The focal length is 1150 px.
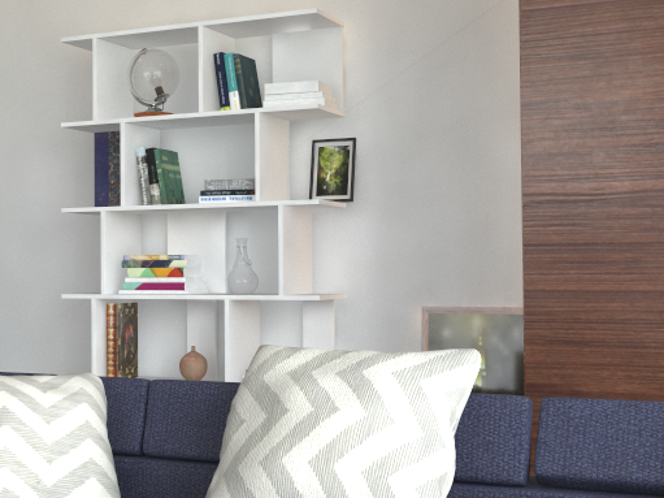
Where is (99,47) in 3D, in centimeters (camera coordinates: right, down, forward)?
(-96, -83, 467)

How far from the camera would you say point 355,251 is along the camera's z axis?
457 centimetres

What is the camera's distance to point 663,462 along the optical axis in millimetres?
2109

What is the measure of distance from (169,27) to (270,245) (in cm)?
97

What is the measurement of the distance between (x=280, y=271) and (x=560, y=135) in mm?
1498

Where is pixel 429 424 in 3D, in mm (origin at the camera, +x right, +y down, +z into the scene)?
(171, 312, 2083)

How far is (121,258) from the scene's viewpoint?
4.74 m

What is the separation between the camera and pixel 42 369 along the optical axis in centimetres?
509

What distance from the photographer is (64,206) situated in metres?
5.06

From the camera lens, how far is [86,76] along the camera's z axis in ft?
16.5

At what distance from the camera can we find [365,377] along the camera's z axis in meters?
2.15

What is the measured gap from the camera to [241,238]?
187 inches

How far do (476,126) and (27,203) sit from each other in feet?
6.79

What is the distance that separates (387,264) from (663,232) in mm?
1609

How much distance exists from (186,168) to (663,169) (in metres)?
2.32

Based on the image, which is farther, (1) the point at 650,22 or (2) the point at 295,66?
(2) the point at 295,66

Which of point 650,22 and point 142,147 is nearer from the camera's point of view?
point 650,22

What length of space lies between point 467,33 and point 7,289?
2357 mm

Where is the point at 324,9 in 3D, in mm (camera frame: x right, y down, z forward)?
(-34, -961, 4628)

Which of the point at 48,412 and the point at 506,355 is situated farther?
the point at 506,355

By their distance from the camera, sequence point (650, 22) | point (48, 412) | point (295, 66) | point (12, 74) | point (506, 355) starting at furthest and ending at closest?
point (12, 74) → point (295, 66) → point (506, 355) → point (650, 22) → point (48, 412)

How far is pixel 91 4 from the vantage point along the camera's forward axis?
5019 mm

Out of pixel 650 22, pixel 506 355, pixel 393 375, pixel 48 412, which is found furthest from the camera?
pixel 506 355
